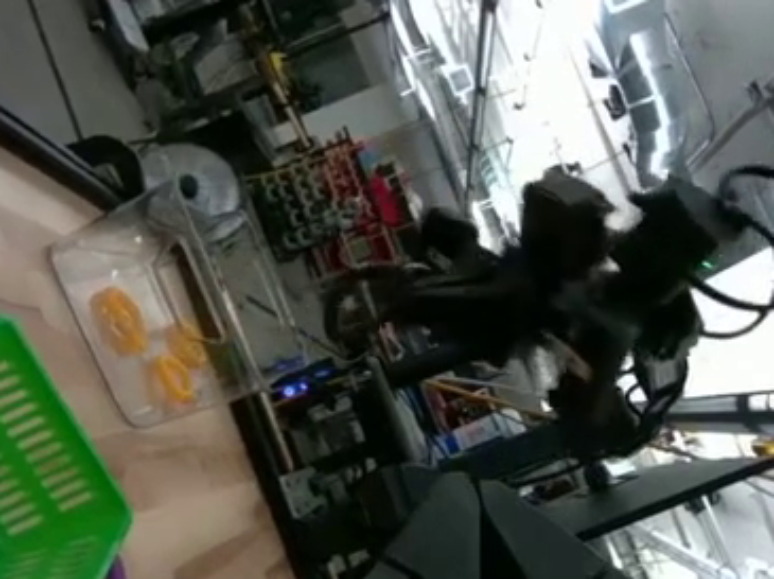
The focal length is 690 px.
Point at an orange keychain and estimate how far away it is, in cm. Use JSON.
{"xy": [113, 308], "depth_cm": 55.4}
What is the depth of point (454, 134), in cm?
423.8
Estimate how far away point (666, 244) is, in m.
0.40
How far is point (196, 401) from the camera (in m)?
0.58
